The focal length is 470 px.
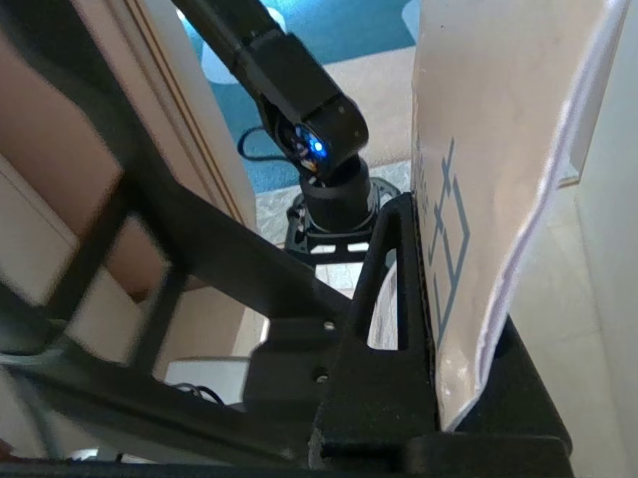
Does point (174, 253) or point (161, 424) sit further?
point (174, 253)

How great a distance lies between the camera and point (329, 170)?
0.502 meters

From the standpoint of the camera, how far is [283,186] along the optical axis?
1.490 meters

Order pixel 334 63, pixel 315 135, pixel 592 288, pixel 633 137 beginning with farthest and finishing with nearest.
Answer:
pixel 334 63 > pixel 592 288 > pixel 633 137 > pixel 315 135

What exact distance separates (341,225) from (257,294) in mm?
348

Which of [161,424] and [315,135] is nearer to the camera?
[161,424]

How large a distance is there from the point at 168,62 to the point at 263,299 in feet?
2.593

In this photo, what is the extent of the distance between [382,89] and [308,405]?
1.655 m

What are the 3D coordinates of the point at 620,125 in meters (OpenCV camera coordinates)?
(0.597, -0.227, 0.865)

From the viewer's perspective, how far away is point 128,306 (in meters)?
1.249

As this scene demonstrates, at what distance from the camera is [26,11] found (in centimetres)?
14.4

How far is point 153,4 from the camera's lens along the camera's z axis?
0.867 meters

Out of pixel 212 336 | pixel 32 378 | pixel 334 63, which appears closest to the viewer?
pixel 32 378

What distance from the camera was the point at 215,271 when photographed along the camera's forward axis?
234 mm

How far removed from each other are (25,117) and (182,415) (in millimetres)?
859

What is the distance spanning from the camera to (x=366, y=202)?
22.60 inches

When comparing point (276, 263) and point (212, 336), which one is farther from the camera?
point (212, 336)

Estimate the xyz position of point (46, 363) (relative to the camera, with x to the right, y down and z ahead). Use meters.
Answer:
(-0.072, 0.033, 0.133)

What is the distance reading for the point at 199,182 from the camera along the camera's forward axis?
1.087 meters

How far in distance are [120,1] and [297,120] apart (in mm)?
528

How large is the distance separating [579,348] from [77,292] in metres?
1.038

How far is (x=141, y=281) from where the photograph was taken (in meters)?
1.239

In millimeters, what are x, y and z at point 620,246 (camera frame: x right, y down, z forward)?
(603, 15, 876)
